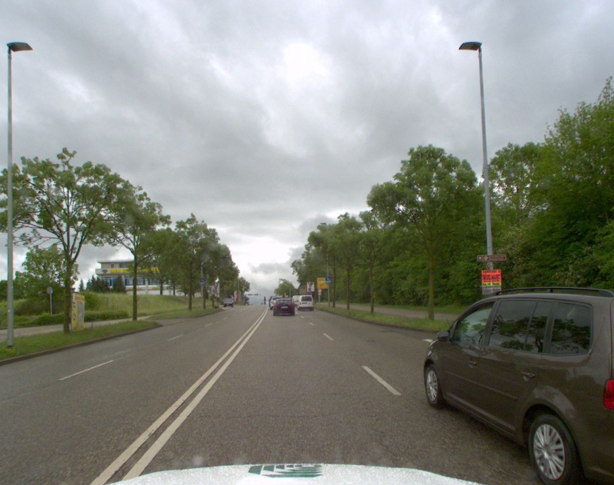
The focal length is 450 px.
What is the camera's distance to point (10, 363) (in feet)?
39.5

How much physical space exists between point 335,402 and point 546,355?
3383 mm

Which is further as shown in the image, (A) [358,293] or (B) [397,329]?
(A) [358,293]

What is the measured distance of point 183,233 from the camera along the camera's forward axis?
46.3m

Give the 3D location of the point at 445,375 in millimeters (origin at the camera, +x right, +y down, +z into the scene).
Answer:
(1762, 1696, 5710)

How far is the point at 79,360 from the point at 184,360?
3.27 m

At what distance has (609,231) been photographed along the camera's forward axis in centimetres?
1737

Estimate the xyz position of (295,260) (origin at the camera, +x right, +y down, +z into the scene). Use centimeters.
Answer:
(-232, 331, 7890)

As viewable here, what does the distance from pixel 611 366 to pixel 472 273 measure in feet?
91.7

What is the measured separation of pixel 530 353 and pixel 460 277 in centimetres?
2885

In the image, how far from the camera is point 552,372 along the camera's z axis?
351cm

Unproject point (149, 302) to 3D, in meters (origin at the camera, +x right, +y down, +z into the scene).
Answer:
(-21.27, 7.93, 57.82)

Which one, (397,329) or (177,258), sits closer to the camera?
(397,329)

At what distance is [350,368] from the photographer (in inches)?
364

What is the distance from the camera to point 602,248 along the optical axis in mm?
18777

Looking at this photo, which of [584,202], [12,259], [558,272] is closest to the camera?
[12,259]

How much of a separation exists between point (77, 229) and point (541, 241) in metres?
21.3

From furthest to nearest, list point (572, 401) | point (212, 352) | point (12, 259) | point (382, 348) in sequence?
1. point (12, 259)
2. point (382, 348)
3. point (212, 352)
4. point (572, 401)

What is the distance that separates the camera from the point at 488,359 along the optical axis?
457cm

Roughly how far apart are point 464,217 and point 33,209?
63.0ft

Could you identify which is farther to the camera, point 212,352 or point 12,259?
point 12,259

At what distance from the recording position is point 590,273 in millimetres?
18804

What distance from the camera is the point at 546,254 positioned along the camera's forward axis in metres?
21.6
